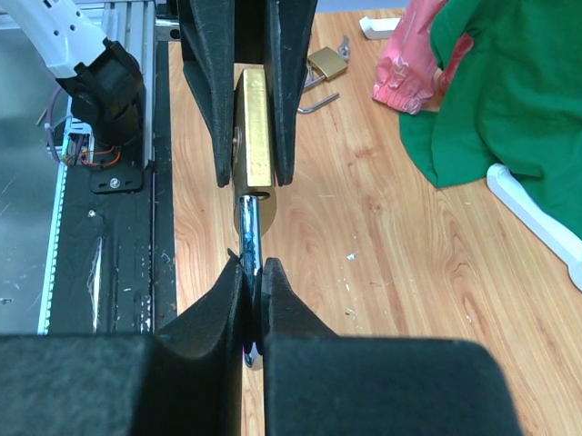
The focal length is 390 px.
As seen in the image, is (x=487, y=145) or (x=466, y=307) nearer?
(x=466, y=307)

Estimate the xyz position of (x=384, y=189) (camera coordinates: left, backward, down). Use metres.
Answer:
(-0.131, -0.561, -0.041)

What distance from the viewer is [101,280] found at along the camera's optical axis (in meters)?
0.471

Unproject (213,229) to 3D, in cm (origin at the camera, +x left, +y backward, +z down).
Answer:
(10.3, -51.5, 1.5)

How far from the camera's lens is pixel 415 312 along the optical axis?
1.592 ft

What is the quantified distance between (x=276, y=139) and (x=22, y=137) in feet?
1.851

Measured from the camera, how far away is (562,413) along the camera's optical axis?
1.465 feet

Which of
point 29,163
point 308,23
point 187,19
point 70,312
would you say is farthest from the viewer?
point 29,163

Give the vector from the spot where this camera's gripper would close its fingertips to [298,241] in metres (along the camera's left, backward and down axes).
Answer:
(-0.022, -0.367, 0.012)

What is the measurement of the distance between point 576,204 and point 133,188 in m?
0.589

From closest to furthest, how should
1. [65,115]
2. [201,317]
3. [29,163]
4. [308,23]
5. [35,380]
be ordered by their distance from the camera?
[35,380], [201,317], [308,23], [29,163], [65,115]

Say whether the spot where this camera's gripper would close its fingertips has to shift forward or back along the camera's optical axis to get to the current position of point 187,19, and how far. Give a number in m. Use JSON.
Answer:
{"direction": "forward", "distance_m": 0.024}

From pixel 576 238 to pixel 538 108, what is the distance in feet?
0.594

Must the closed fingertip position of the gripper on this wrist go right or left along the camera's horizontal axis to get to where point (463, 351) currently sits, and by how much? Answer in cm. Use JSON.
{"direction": "right", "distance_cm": 2.7}

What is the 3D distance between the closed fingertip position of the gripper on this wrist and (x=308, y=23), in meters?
0.095

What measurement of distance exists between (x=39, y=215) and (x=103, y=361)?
1.855ft

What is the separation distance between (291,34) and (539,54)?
41.8 cm

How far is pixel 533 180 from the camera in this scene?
534 mm

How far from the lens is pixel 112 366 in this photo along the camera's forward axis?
3.2cm

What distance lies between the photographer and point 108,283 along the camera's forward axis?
470mm

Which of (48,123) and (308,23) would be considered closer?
(308,23)

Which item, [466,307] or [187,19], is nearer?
[187,19]

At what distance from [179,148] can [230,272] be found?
1.580ft

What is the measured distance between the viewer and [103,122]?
485mm

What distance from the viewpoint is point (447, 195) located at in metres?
0.564

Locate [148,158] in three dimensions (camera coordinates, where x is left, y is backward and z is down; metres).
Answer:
(0.204, -0.551, -0.085)

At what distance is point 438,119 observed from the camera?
0.549 metres
